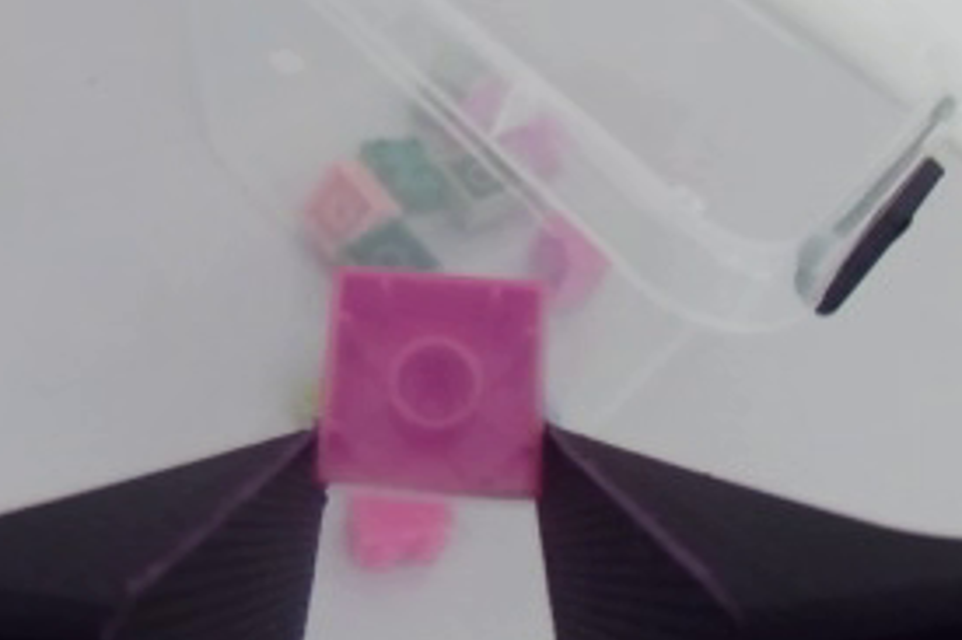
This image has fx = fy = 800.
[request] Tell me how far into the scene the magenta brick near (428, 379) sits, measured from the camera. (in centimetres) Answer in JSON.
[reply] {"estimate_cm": 10.3}
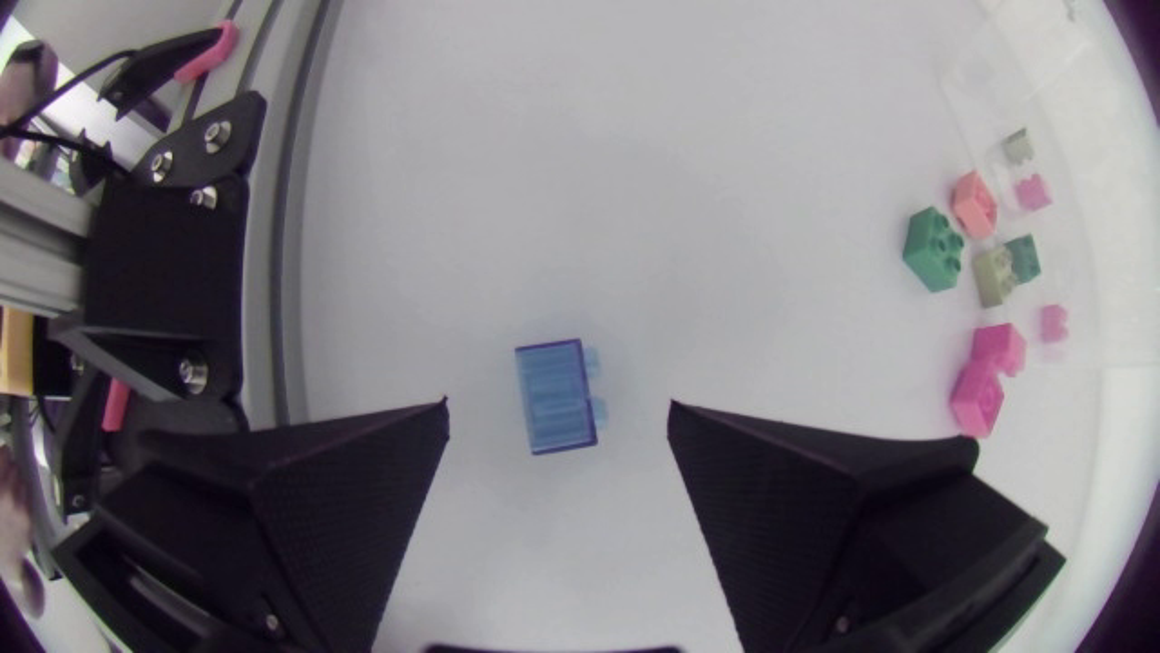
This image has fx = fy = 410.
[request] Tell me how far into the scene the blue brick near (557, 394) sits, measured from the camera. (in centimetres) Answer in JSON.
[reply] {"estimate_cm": 11.5}
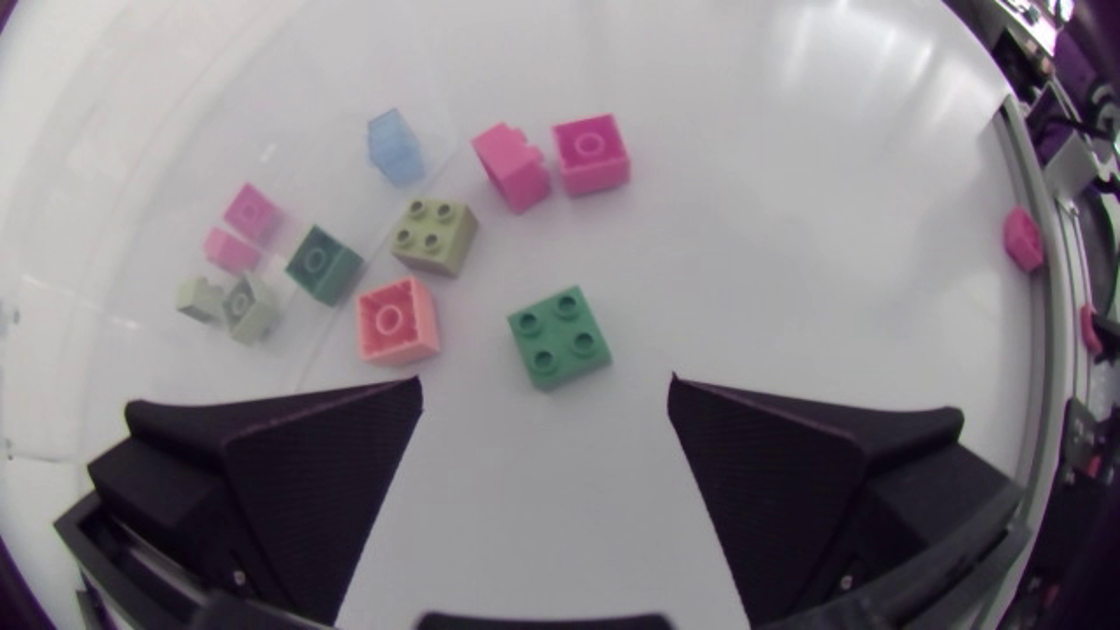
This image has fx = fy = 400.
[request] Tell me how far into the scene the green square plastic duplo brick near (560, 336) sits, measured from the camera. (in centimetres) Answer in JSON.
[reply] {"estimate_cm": 14.9}
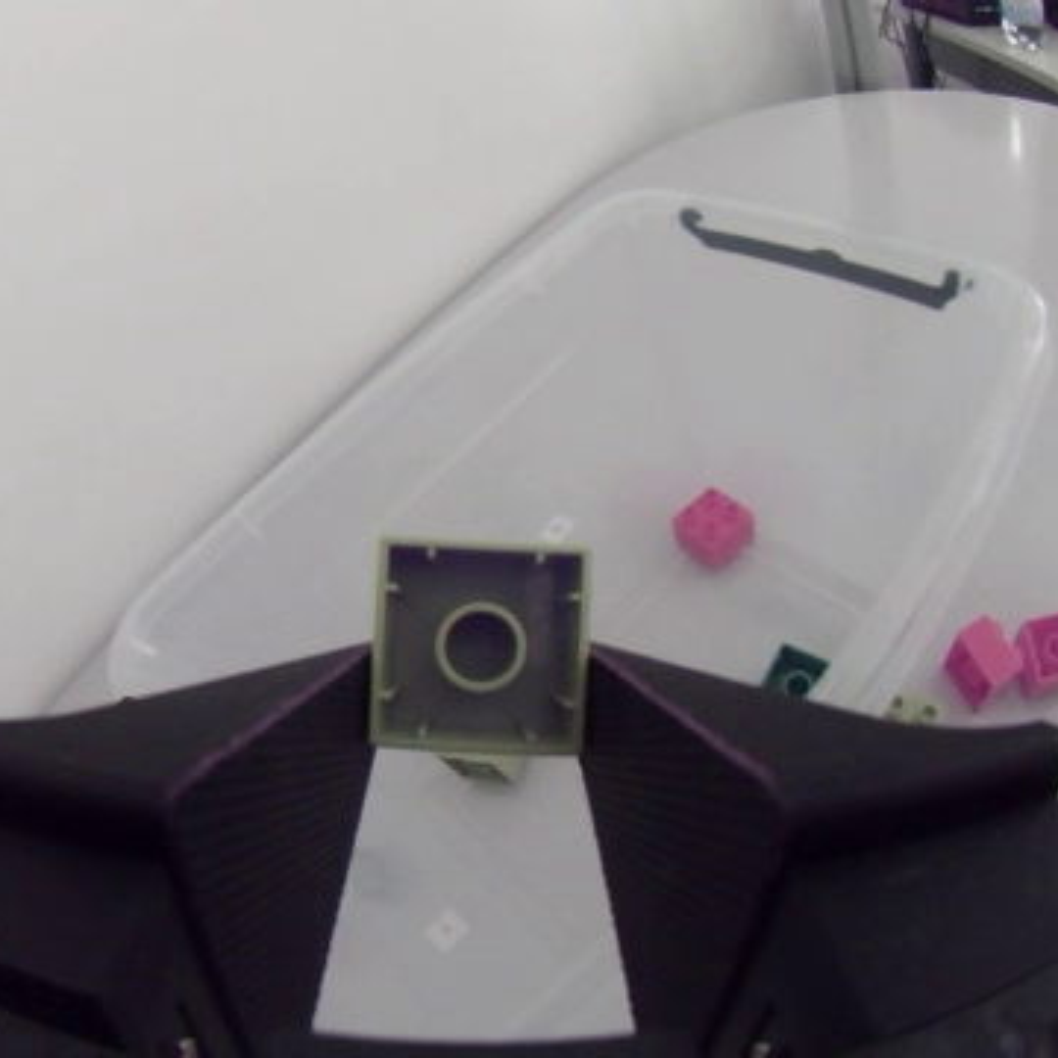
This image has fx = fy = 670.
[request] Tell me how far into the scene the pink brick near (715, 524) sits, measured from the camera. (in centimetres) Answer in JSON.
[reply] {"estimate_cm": 32.5}
